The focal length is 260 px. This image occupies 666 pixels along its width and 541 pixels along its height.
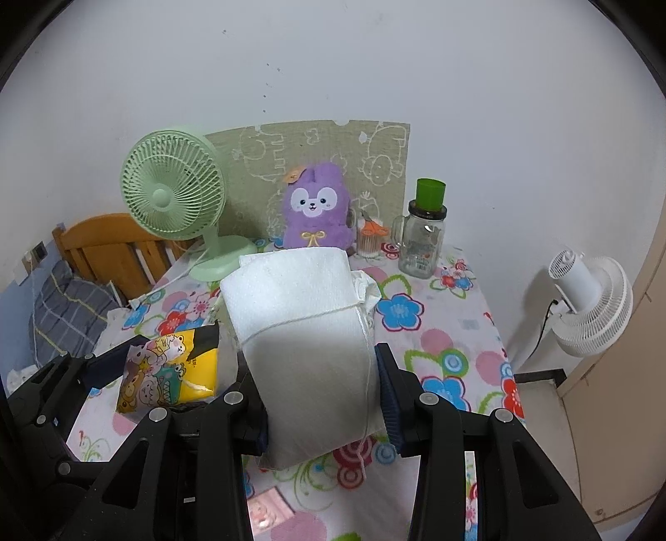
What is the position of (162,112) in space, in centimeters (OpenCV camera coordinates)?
(-42.7, -43.7, 43.0)

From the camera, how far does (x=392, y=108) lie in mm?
415

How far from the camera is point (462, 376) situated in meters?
0.31

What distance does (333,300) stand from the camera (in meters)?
0.10

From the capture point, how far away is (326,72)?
0.38 meters

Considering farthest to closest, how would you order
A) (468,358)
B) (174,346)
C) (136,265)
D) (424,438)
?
1. (136,265)
2. (468,358)
3. (174,346)
4. (424,438)

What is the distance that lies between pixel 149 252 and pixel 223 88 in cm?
55.5

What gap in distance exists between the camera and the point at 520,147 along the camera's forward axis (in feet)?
1.31

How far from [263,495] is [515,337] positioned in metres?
0.94

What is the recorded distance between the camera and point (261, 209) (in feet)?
1.96

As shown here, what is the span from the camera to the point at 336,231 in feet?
1.59

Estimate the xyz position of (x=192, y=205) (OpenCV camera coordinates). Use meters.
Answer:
(-0.231, -0.132, 0.368)

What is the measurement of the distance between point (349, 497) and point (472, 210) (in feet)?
1.98

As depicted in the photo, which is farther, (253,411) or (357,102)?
(357,102)

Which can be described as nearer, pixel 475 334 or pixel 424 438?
pixel 424 438

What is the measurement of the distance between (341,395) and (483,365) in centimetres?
33.6

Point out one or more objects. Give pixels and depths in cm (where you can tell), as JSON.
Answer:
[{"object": "folded white cloth", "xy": [308, 333], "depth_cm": 9.1}, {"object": "white fan", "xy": [587, 300]}, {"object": "tissue pack", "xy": [169, 370], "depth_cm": 10.8}]

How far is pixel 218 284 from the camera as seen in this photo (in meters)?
0.50
